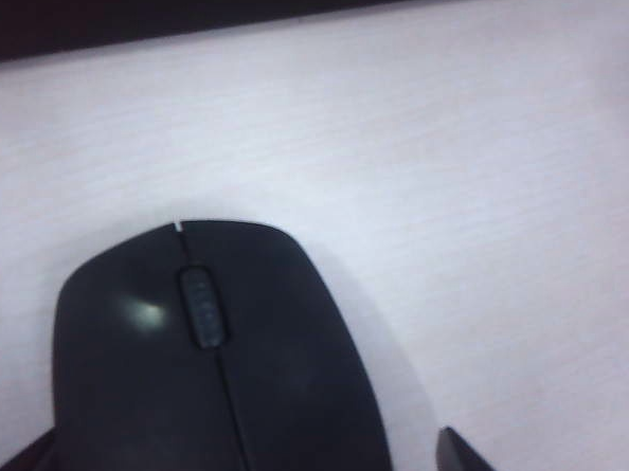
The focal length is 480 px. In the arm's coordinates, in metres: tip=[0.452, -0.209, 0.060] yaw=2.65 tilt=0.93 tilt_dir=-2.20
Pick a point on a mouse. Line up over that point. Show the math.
Mouse: pixel (217, 379)
Where the gripper would land: (252, 433)
Error right in the picture ≈ -0.008 m
Error up in the picture ≈ 0.009 m
Picture right, in the arm's axes = (cos(yaw), sin(yaw)) = (cos(2.65), sin(2.65)) = (-0.882, 0.472)
Picture up, in the arm's axes = (-sin(yaw), cos(yaw)) = (-0.472, -0.882)
Move = error right · picture right + error up · picture up = -0.008 · (-0.882, 0.472) + 0.009 · (-0.472, -0.882) = (0.003, -0.012) m
New position = tip + move = (0.452, -0.209) + (0.003, -0.012) = (0.455, -0.221) m
Distance to move = √(0.003² + (-0.012)²) = 0.012 m
Lined up before moving (within 0.02 m)? 0.012 < 0.02, so yes
